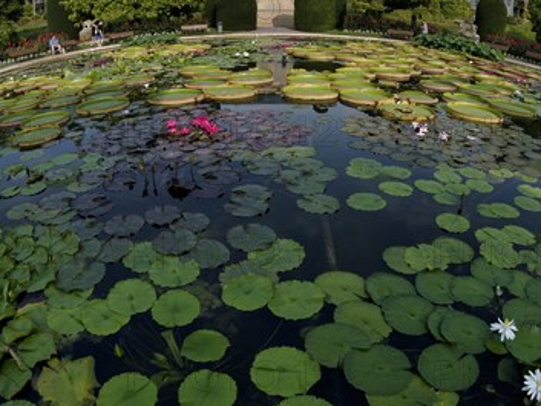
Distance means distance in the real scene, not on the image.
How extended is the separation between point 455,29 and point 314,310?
37.9 m

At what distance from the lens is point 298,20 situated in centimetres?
3045

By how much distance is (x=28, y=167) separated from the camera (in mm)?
8650

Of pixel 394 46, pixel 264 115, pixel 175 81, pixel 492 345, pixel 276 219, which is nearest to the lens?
pixel 492 345

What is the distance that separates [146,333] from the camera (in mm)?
4900

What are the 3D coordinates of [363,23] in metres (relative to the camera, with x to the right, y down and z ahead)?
(6.08, -11.66, 30.95)

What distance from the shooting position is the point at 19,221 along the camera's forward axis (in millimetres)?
6842

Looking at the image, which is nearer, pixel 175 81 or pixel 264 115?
pixel 264 115

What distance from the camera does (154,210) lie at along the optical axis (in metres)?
7.04

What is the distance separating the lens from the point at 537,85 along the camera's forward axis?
16779 millimetres

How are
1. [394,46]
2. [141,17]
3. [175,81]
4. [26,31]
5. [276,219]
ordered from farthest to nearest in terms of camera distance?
1. [26,31]
2. [141,17]
3. [394,46]
4. [175,81]
5. [276,219]

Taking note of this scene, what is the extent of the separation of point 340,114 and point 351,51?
10463 mm

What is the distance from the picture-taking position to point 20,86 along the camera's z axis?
48.7 ft

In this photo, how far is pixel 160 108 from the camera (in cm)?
1211

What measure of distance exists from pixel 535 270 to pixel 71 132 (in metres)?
9.06

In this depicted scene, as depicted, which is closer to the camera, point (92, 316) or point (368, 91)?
point (92, 316)

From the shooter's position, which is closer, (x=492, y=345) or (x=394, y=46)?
(x=492, y=345)

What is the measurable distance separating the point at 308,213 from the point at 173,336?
2.94 meters

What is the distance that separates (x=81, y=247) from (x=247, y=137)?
4.58m

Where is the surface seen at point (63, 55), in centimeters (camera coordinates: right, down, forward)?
(-978, -698, 2285)

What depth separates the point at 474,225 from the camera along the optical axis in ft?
22.3

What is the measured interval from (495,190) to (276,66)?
448 inches

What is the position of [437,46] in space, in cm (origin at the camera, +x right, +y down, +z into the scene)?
(804, -753, 2294)
